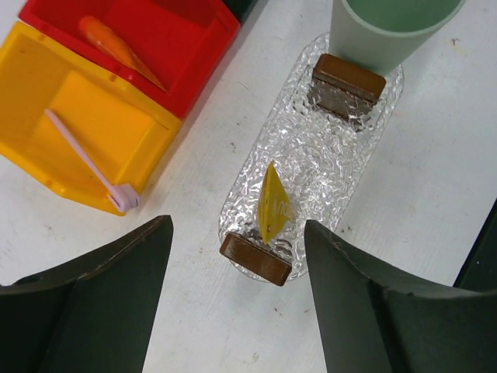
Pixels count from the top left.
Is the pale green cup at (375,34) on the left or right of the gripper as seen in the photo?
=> right
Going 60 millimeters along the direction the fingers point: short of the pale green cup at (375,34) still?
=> yes
